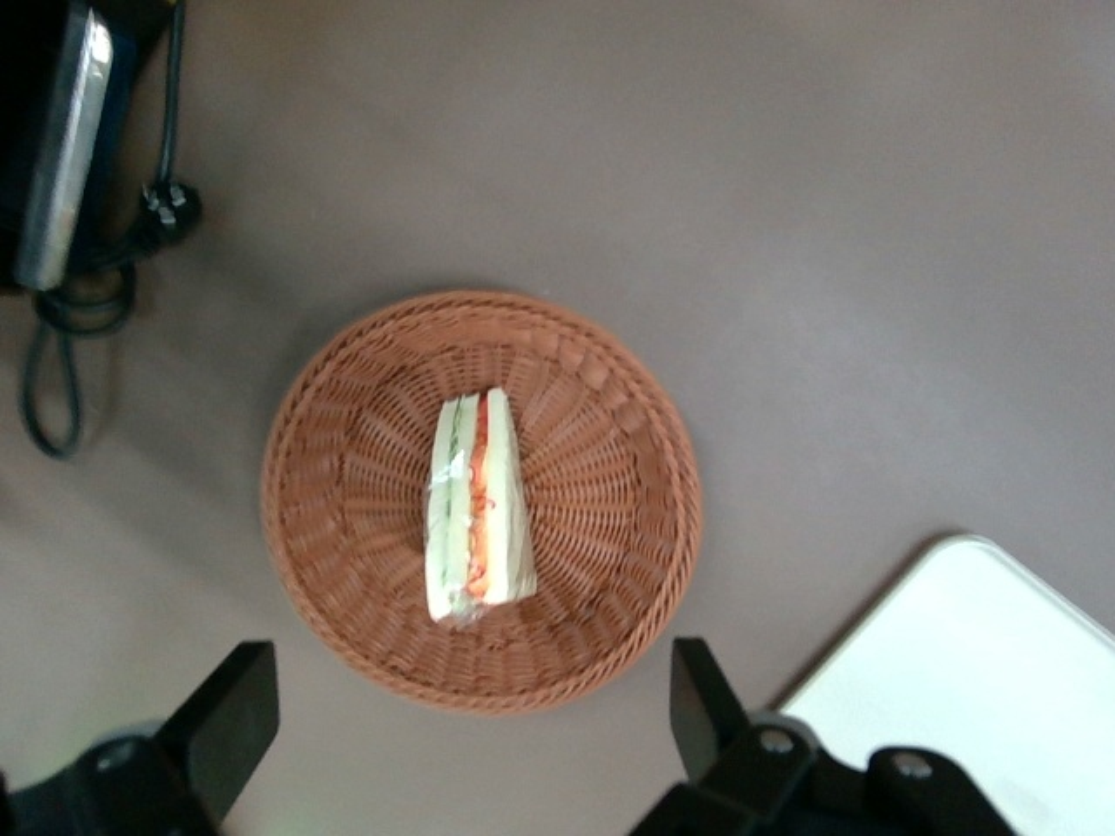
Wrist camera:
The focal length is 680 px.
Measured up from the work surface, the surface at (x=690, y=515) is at 54 millimeters.
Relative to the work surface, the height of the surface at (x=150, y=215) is 25 millimeters.
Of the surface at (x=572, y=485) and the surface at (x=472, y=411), the surface at (x=472, y=411) is higher.
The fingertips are 330 millimeters off the work surface.
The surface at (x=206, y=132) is 0 millimeters above the work surface.
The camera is 480 millimeters above the work surface.
